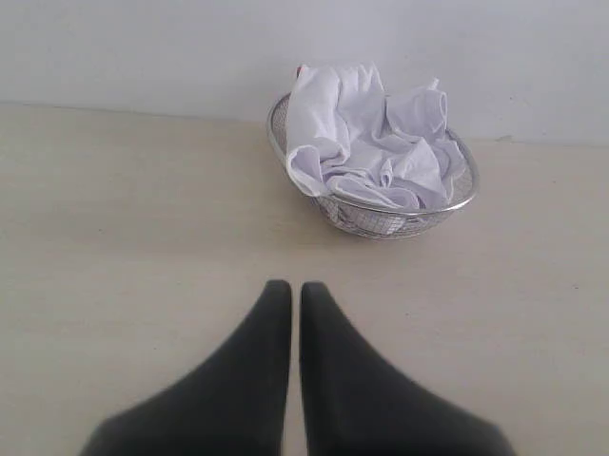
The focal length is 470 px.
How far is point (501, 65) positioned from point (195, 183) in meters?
0.44

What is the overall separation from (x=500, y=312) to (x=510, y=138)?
0.41 m

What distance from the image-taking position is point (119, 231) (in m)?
0.44

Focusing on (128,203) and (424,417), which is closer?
(424,417)

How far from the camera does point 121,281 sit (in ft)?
1.26

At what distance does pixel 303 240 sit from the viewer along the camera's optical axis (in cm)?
45.1

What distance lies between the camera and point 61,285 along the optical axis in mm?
375

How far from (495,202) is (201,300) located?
349 millimetres

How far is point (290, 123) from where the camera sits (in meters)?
0.51

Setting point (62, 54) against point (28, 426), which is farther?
point (62, 54)

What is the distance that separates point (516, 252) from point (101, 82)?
1.825 feet

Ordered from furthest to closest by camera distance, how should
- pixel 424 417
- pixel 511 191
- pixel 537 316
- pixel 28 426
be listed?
pixel 511 191 → pixel 537 316 → pixel 28 426 → pixel 424 417

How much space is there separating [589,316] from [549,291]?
0.116 ft

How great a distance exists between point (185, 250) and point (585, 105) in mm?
607

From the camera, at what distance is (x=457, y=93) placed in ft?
2.19

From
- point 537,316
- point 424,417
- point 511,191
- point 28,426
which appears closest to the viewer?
point 424,417

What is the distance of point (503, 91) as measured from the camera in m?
0.67

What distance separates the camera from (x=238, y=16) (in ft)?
1.96

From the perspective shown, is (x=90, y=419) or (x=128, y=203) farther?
(x=128, y=203)

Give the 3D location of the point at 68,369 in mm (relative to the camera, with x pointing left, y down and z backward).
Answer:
(155, 108, -314)

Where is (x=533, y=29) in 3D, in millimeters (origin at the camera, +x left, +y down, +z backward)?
(-302, -232, -620)

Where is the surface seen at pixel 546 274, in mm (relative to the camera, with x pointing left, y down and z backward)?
(-224, 62, -434)

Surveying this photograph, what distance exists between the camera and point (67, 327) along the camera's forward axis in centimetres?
34.2
